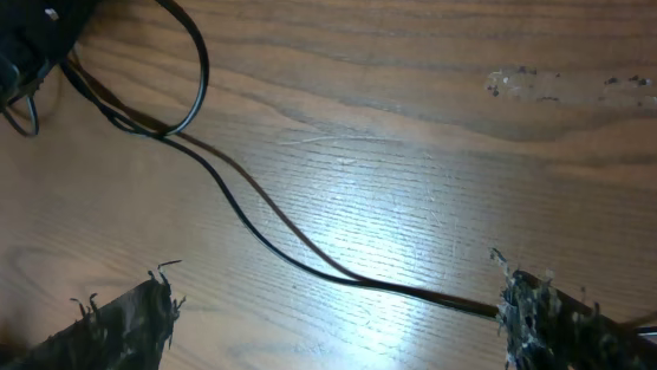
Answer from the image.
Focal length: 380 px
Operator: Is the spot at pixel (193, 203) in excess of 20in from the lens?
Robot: No.
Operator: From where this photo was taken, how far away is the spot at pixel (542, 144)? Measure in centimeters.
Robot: Approximately 21.2cm.
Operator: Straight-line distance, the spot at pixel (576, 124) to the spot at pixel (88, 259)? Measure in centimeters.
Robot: That's roughly 44.1cm.
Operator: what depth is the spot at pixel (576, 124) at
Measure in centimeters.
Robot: I'd estimate 20.4cm.
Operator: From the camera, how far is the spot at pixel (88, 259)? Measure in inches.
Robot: It's 15.5in away.
